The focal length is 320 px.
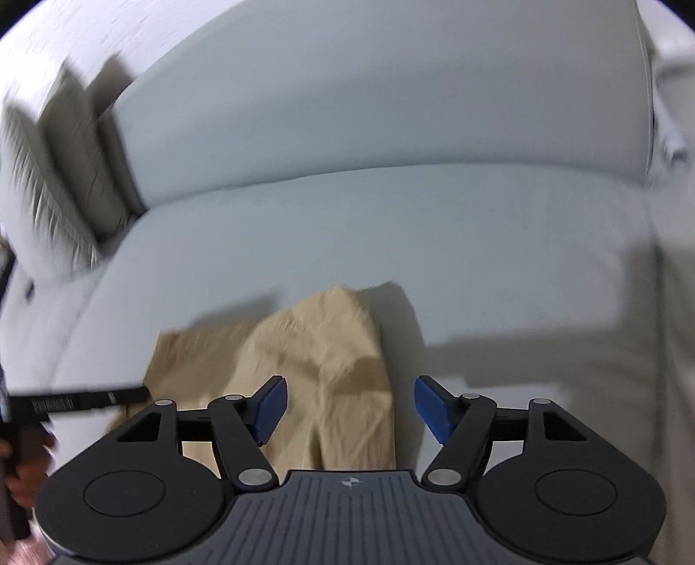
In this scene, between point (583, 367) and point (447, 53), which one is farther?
point (447, 53)

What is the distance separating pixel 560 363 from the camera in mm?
154

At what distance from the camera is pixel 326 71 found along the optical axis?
25.5 cm

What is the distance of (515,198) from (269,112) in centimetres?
26.6

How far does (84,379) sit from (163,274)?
0.596 feet

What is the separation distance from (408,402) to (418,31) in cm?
28.6

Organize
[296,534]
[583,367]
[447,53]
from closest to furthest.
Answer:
[296,534] < [583,367] < [447,53]

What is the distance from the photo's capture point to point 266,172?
1.228ft

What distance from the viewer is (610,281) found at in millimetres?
164

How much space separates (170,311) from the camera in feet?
1.00

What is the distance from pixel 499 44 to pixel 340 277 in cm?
23.8

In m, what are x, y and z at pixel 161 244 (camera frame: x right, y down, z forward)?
(-0.251, -0.078, 0.382)

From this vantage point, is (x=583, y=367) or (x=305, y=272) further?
(x=305, y=272)

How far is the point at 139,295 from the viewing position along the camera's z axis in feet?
1.12

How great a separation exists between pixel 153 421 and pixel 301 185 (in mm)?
304

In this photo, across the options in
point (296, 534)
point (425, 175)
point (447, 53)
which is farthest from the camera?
point (425, 175)

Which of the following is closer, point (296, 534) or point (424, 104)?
point (296, 534)

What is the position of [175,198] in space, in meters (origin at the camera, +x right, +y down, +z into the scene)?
(-0.292, -0.174, 0.473)

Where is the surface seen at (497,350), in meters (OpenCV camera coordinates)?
(0.084, 0.027, 0.174)

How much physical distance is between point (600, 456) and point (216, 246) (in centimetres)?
35.6

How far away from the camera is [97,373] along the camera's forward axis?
30.5cm

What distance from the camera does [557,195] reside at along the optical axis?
0.21m

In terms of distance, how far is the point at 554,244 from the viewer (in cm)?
19.4
